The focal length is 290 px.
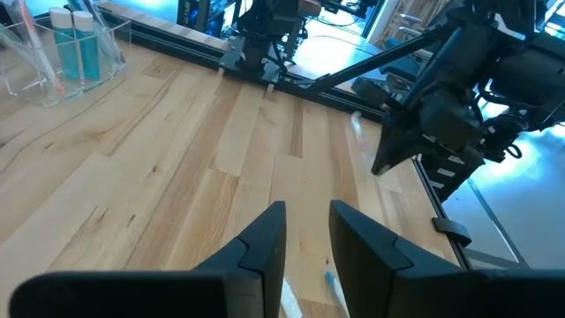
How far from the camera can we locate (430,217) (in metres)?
0.446

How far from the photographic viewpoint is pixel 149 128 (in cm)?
40.1

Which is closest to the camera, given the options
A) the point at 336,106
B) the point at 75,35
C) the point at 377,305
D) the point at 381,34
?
the point at 377,305

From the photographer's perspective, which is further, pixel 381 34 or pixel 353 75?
pixel 381 34

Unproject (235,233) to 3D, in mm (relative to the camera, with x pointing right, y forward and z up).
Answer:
(-54, 315, -79)

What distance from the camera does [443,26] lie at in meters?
0.521

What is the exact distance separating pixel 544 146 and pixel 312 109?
449.0 cm

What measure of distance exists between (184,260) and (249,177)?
0.478ft

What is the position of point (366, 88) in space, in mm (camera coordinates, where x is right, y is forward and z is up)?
(95, 329, 84)

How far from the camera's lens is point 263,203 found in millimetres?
362

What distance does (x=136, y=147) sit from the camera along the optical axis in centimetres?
36.7

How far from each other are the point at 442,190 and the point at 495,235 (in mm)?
1603

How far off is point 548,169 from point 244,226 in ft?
13.285

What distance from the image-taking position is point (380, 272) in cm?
6.3

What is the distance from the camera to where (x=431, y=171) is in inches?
27.75

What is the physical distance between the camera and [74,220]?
0.271 meters

